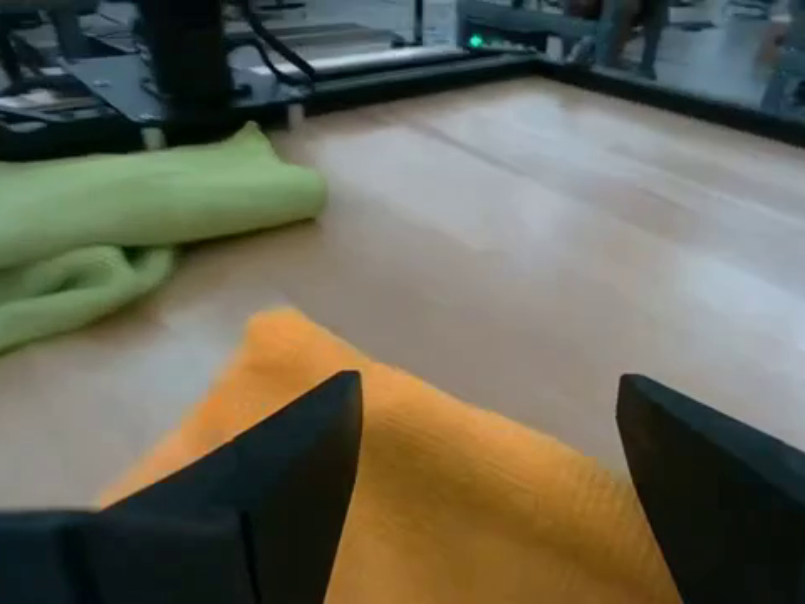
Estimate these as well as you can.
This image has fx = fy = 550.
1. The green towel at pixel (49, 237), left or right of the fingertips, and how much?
16.2 cm left
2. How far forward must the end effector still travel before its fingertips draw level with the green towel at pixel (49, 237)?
10.3 cm
